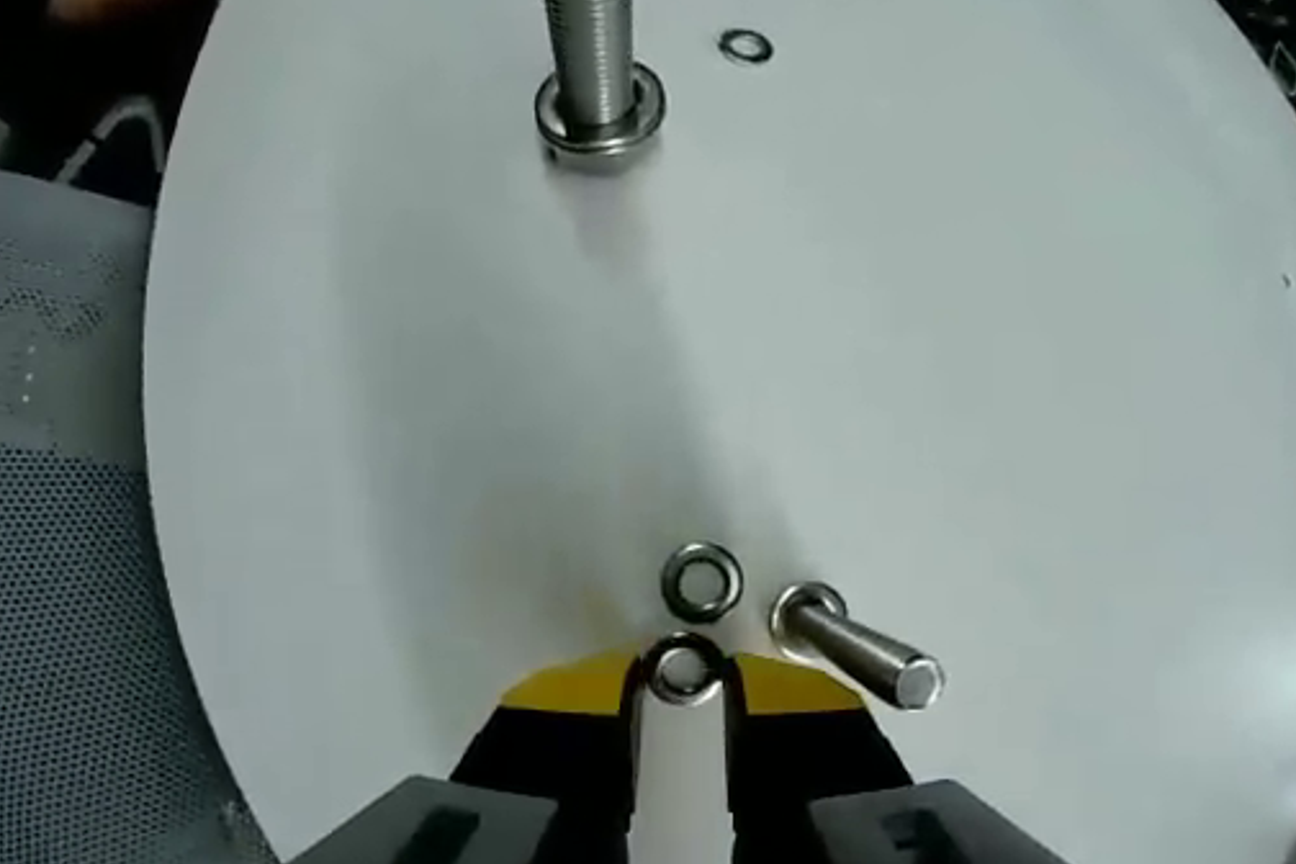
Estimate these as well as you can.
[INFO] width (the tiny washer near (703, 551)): 19mm.
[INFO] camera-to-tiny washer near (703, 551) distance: 127mm.
